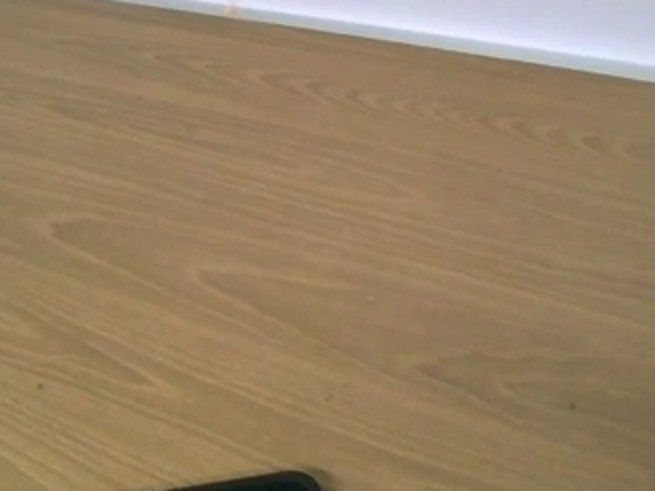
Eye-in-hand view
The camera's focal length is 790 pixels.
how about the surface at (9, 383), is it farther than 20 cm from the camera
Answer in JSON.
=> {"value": true}
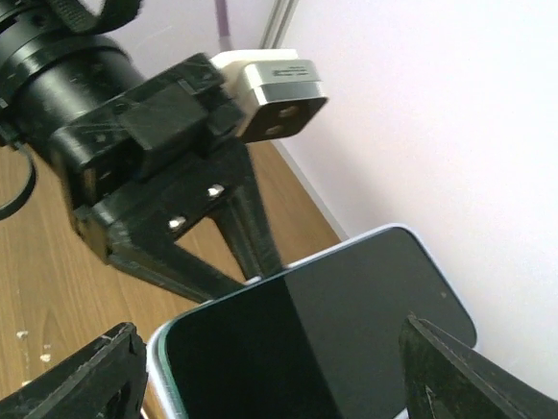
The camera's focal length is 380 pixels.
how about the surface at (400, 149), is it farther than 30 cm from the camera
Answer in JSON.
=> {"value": true}
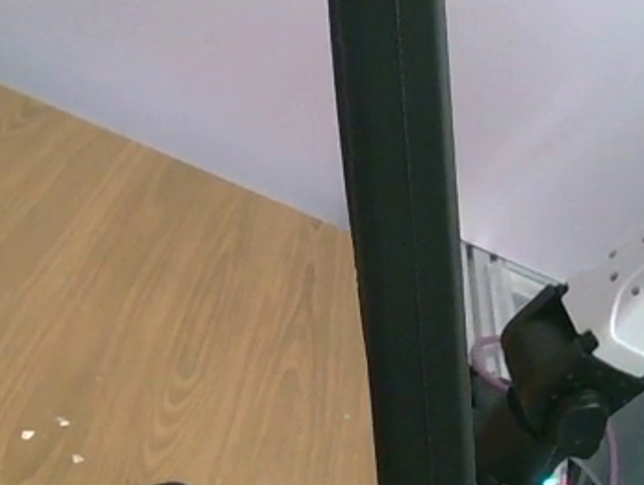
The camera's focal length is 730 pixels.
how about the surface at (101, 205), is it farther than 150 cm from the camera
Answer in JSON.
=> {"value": false}
